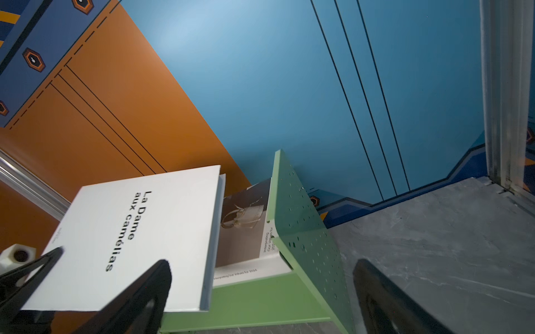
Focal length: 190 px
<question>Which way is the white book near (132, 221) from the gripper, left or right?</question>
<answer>Left.</answer>
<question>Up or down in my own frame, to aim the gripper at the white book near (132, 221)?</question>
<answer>Down.</answer>
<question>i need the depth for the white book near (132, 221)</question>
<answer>288 millimeters.</answer>
